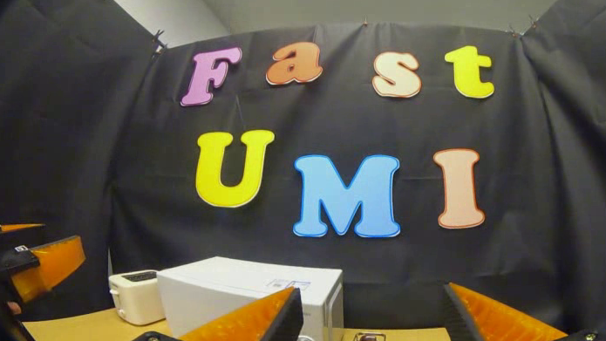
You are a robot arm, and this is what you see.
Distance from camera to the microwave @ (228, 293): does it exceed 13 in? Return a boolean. true
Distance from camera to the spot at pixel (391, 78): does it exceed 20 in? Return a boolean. true
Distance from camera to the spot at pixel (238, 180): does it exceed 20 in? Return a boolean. true
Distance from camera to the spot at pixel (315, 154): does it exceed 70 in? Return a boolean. false
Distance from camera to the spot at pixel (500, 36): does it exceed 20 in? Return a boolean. true
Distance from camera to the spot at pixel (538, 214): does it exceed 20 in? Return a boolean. true
